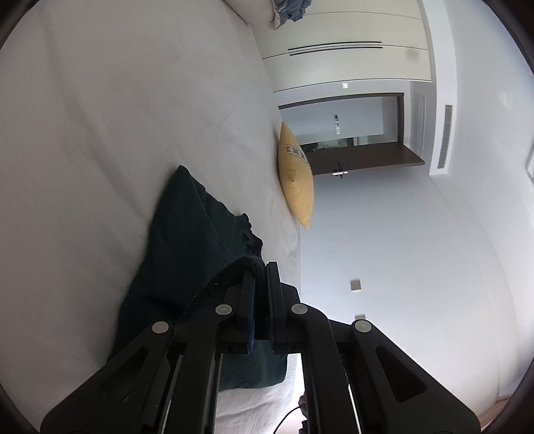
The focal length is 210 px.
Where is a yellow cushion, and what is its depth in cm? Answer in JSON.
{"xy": [295, 177], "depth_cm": 84.3}
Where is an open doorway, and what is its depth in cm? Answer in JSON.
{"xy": [344, 130], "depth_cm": 342.5}
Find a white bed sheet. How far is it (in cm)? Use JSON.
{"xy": [117, 117], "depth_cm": 16.6}
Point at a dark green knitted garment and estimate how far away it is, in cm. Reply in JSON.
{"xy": [187, 234], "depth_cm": 26.8}
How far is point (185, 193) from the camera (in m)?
0.274
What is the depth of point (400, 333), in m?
1.274
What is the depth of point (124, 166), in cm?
18.0
